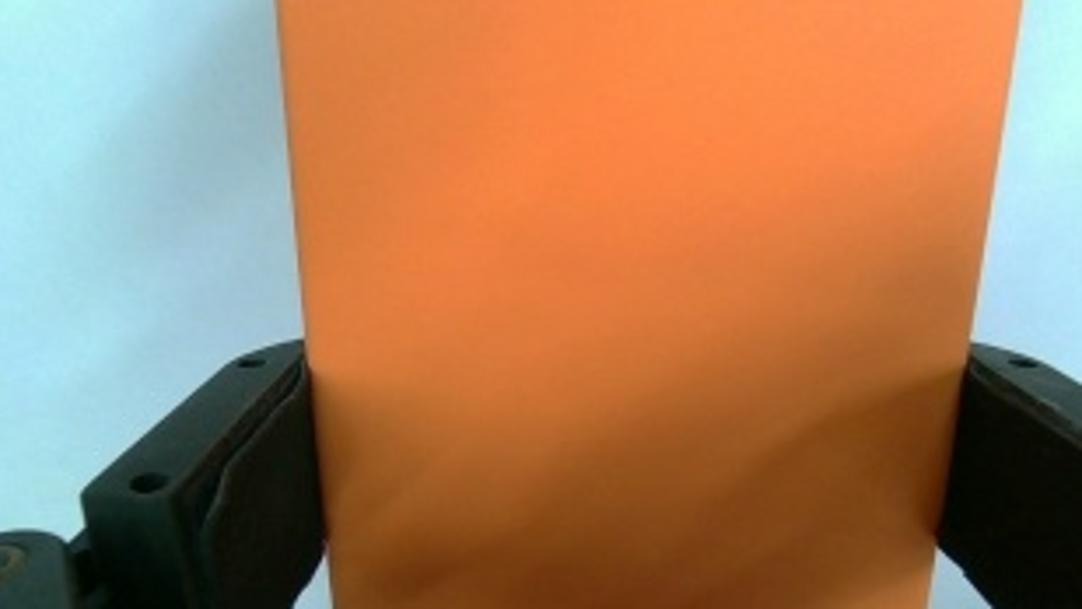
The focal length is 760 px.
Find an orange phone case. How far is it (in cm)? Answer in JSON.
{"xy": [646, 166], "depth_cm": 7.4}
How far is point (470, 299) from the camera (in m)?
0.078
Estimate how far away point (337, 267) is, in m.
0.078
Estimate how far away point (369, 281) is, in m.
0.078
